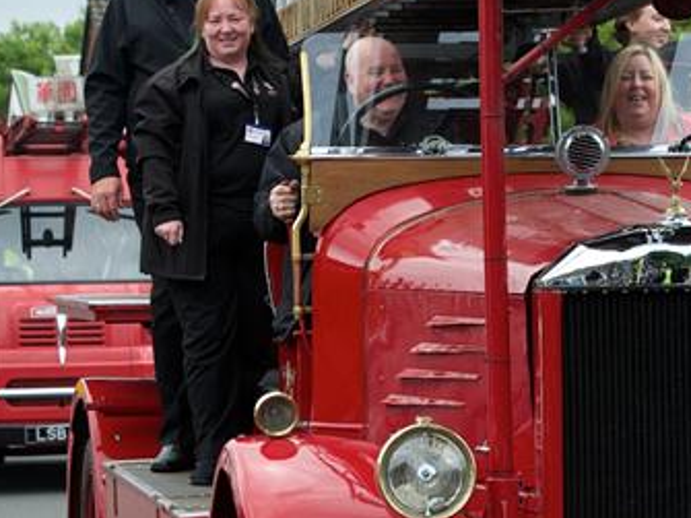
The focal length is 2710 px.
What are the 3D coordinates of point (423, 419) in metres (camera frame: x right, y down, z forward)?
(0.20, 0.41, 6.97)

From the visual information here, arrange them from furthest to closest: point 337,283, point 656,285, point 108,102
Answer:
1. point 108,102
2. point 337,283
3. point 656,285

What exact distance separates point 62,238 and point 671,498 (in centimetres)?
1384

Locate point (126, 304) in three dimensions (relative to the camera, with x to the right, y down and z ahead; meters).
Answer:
(-0.91, 0.19, 11.31)

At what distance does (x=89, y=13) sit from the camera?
14243 millimetres

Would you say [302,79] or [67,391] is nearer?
[302,79]

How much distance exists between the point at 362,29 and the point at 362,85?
211 millimetres

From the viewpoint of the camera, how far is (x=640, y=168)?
27.3 ft

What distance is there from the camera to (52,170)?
20.3 metres

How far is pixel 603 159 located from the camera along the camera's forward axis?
8.08 meters

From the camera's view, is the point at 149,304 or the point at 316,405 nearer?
the point at 316,405

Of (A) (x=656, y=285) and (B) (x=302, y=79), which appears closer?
(A) (x=656, y=285)

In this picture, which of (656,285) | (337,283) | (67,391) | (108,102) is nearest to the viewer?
(656,285)

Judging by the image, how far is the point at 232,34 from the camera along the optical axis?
31.0 feet

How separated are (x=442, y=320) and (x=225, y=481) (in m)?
0.76

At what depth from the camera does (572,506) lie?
6.93 m

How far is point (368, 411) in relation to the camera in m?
8.01

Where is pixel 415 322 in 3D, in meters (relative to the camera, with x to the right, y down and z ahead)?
(0.20, 0.18, 7.78)

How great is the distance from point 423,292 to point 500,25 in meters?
0.92

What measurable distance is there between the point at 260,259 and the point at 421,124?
1190 millimetres

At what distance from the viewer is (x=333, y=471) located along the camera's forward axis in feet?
24.0

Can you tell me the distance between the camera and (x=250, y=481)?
23.8 feet

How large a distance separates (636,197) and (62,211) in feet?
41.7
